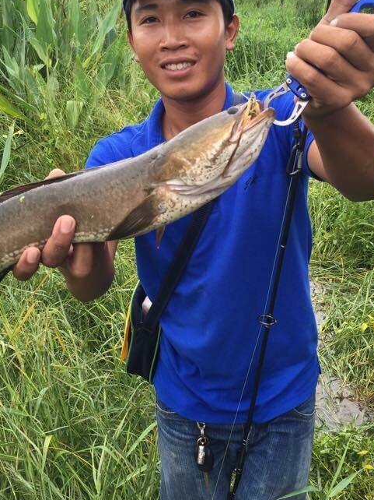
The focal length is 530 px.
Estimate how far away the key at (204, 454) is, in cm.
166.9
